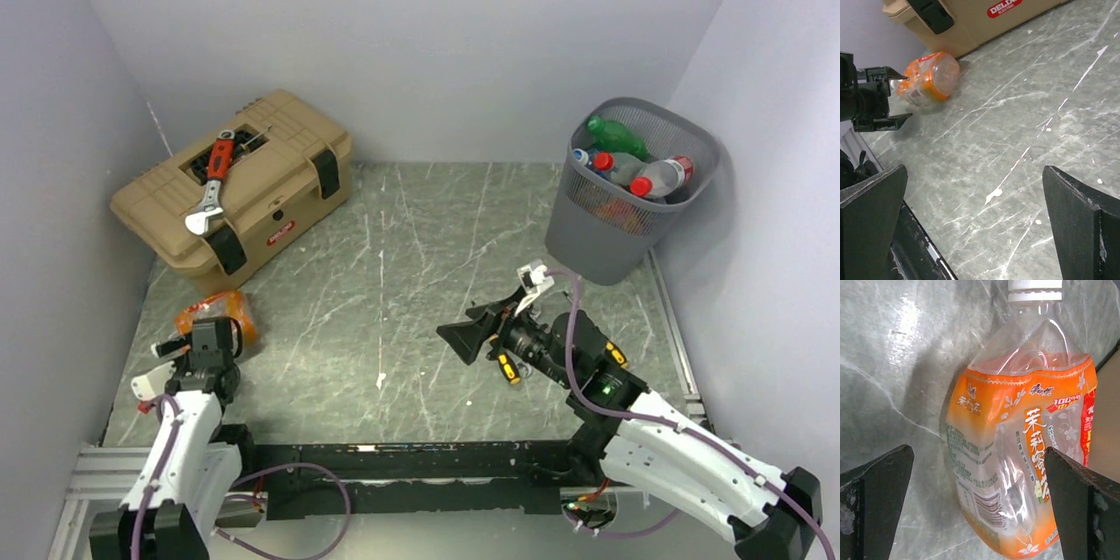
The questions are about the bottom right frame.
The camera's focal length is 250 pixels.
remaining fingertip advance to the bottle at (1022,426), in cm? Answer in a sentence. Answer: Ignoring sideways offset, the bottle at (1022,426) is ahead of the fingertips along the tool axis by 2.3 cm.
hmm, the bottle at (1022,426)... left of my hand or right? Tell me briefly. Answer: The bottle at (1022,426) lies to the gripper's right.
